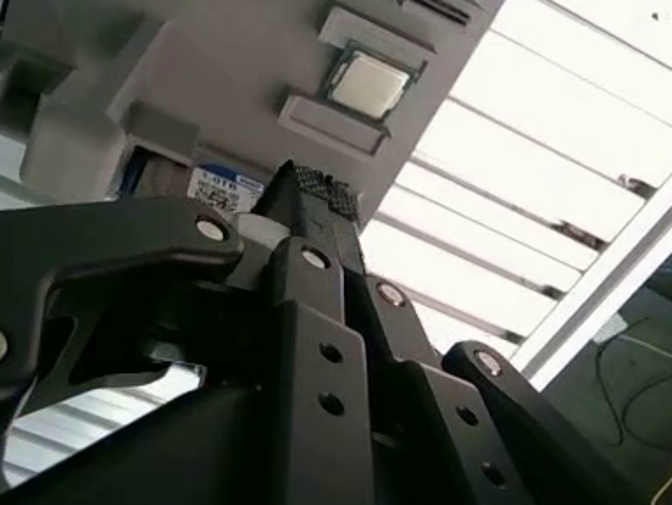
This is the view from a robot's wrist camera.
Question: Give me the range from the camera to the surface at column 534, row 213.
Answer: 415 millimeters

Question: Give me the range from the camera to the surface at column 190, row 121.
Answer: 362 millimeters

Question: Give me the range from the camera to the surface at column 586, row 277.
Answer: 437 millimeters

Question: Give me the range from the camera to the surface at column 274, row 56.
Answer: 345 millimeters

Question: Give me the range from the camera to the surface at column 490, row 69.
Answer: 364 millimeters

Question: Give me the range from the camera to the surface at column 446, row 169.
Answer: 394 millimeters

